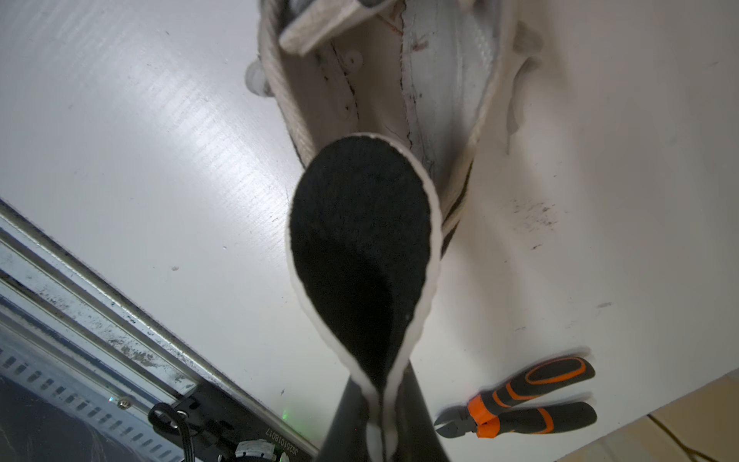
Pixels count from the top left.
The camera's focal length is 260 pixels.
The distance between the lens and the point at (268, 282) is 209 millimetres.
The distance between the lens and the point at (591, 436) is 308 millimetres.
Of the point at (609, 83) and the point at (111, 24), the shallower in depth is the point at (111, 24).
